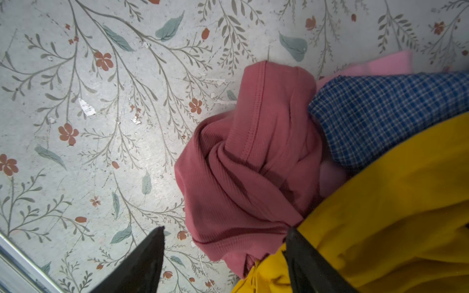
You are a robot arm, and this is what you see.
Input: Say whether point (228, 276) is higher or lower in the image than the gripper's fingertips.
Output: lower
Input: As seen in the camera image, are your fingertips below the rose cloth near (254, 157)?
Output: yes
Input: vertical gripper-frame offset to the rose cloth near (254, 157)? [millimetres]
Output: up by 23
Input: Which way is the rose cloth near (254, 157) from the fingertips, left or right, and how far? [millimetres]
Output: right by 22
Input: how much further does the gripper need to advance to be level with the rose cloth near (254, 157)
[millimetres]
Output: 42
